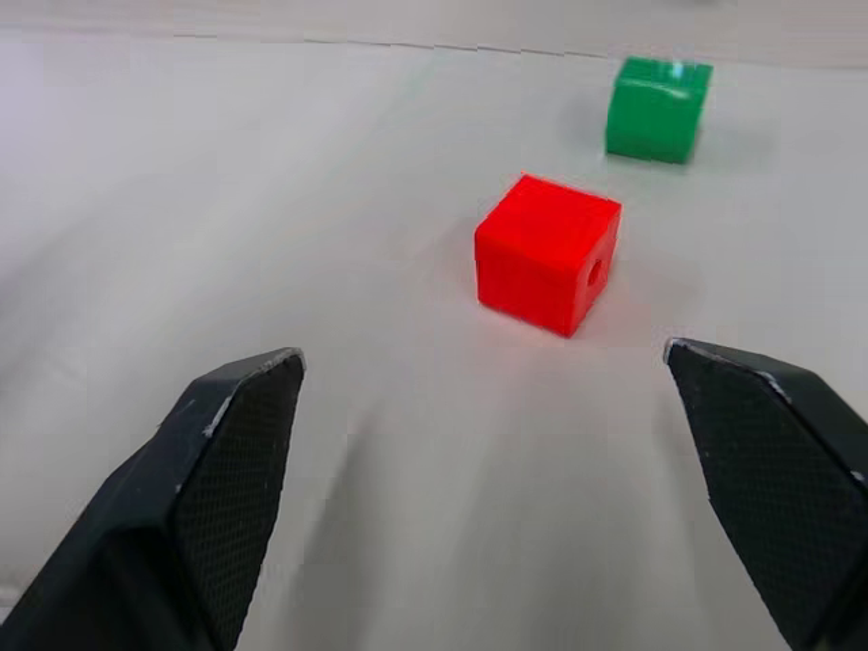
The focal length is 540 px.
[request] With a gradient filter shading the lower part of the frame, which of the red block at <548, 252> or the green block at <658, 109> receives heavier shading?
[reply] the red block
[request] In a horizontally flipped, selfie-style version of this photo, is the green block at <658, 109> on the right or left?
[reply] left
[request] Which side of the photo is the green block at <658, 109> on, left or right?
[reply] right
